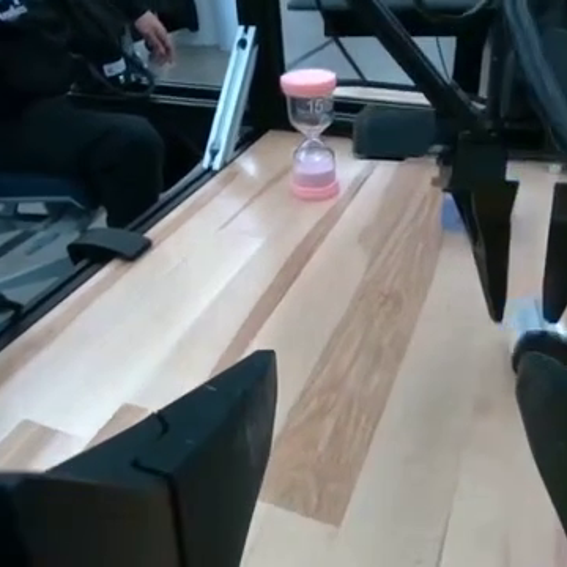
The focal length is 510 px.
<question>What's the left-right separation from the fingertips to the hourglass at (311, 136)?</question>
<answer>Left: 4.4 centimeters</answer>
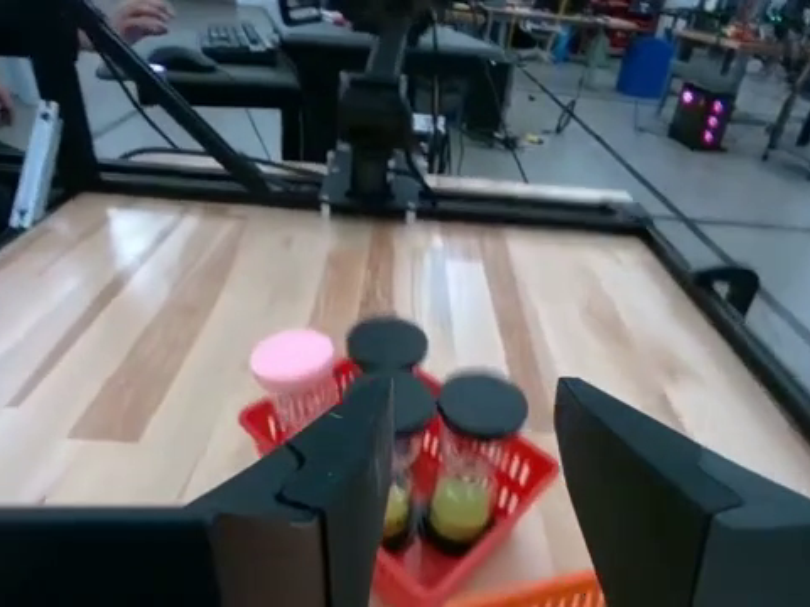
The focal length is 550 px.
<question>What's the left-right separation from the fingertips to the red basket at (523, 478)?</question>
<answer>Right: 4.7 centimeters</answer>
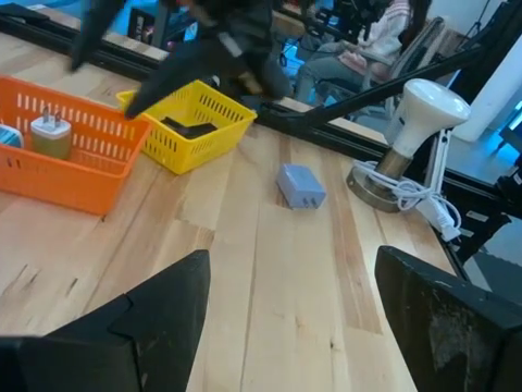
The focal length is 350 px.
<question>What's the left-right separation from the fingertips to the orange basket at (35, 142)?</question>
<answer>Left: 23.3 centimeters</answer>
